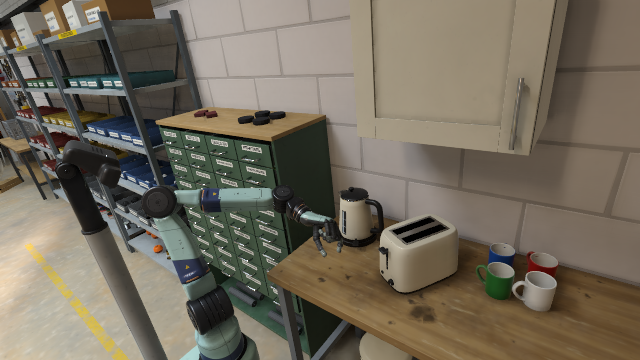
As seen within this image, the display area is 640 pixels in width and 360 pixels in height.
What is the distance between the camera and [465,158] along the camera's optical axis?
4.034ft

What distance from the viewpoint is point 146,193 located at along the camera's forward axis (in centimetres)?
96.9

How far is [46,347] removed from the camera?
221.3 centimetres

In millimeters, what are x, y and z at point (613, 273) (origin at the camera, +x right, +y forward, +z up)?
(982, 1073, -313)

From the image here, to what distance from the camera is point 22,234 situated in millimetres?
3779

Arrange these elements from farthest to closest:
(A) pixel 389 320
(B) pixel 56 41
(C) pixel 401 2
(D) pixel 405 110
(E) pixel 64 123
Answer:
1. (E) pixel 64 123
2. (B) pixel 56 41
3. (A) pixel 389 320
4. (D) pixel 405 110
5. (C) pixel 401 2

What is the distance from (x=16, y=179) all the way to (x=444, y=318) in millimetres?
7109

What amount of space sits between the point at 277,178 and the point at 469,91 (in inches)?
33.19

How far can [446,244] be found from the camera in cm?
108.8

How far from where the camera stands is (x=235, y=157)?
59.31 inches

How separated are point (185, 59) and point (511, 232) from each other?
2019mm

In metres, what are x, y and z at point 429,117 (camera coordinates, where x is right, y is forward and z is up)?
(0.314, 0.919, 0.179)

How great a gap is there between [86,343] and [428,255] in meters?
2.434

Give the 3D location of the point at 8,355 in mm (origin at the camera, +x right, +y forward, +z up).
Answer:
(-2122, 2186, -1195)

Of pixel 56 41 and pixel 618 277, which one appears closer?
pixel 618 277

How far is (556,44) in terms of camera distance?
833 millimetres

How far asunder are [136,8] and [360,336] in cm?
235.8

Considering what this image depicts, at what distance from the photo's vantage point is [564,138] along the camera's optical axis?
101.2cm

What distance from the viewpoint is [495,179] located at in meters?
1.191

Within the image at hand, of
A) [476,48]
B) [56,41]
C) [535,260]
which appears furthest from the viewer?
[56,41]

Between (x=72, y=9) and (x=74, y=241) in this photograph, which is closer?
(x=72, y=9)

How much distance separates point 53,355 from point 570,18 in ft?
10.558
